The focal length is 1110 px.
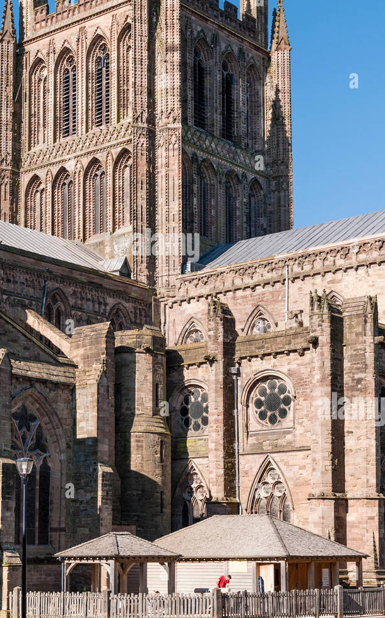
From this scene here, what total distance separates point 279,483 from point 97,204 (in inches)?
1135

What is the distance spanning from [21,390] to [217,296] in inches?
745

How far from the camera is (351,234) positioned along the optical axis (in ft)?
188

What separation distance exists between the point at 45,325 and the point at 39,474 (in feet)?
28.8

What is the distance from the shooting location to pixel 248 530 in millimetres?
38213

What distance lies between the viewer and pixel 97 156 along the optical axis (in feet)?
230

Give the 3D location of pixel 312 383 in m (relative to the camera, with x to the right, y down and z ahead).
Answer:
(4.91, 3.07, 45.84)

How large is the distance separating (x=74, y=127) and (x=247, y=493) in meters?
34.0

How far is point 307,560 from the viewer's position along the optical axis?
121 feet

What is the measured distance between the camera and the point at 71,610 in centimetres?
3309

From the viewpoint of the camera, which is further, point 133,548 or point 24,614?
point 133,548

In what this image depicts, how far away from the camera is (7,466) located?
1469 inches

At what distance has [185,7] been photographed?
70.1m

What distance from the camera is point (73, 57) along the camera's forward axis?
74217 mm

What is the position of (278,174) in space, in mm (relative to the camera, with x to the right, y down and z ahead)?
(5906, -9194, 75981)

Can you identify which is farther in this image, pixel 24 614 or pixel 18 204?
pixel 18 204

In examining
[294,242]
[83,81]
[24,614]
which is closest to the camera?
[24,614]

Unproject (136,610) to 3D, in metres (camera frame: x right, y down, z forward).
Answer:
(-1.66, 8.82, 32.76)

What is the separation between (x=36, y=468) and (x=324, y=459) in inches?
446

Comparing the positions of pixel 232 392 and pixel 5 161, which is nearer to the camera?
pixel 232 392

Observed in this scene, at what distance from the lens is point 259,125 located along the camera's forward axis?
77154 millimetres

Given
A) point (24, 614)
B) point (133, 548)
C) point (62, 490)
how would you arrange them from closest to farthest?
point (24, 614), point (133, 548), point (62, 490)

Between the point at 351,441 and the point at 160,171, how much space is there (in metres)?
26.6
